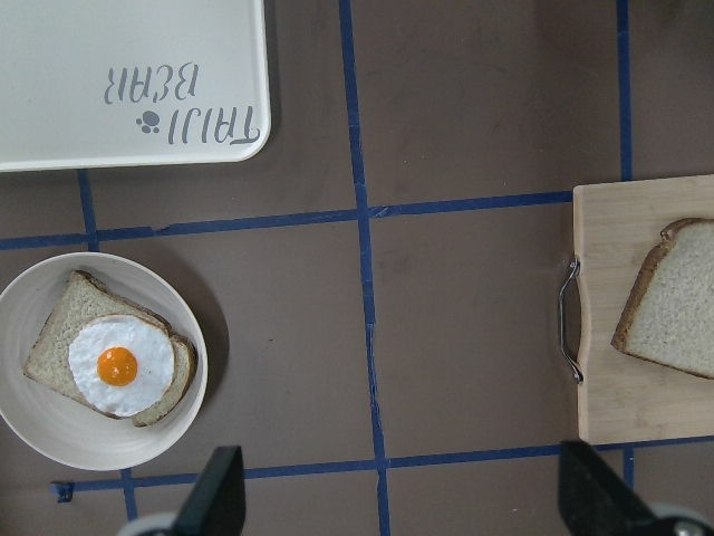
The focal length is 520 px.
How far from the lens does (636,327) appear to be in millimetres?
449

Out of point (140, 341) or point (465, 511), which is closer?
point (140, 341)

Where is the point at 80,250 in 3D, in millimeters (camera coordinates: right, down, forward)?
(-250, -16, 465)

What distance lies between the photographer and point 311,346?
0.48m

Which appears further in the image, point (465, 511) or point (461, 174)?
point (465, 511)

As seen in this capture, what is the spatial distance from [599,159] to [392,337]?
243 mm

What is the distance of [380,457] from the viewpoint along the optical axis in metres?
0.49

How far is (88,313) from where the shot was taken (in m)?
0.45

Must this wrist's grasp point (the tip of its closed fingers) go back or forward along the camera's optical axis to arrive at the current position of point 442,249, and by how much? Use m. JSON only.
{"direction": "forward", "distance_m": 0.306}

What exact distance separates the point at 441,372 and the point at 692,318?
0.22 metres

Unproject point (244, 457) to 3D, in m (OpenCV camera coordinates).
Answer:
(-0.108, 0.179, 0.490)

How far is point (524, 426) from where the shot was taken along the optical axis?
487mm

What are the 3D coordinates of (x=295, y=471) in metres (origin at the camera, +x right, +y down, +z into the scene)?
(-0.061, 0.193, 0.493)

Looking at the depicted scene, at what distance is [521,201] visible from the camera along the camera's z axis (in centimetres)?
46.1

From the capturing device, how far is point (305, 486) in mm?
494

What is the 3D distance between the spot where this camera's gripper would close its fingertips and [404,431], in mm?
343

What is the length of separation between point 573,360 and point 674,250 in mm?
128

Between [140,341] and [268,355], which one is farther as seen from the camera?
[268,355]

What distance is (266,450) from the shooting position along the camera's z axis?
0.49 metres

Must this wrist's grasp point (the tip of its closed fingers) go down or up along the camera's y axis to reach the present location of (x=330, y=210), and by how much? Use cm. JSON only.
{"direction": "up", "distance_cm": 10.9}

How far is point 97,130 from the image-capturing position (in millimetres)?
451

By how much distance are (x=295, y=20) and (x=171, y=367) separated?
31.7 cm

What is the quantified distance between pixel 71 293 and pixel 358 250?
0.25 meters

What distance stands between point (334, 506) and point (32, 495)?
290 mm

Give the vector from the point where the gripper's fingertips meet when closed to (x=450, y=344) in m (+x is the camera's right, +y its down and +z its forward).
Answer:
(0.072, 0.013, 0.317)
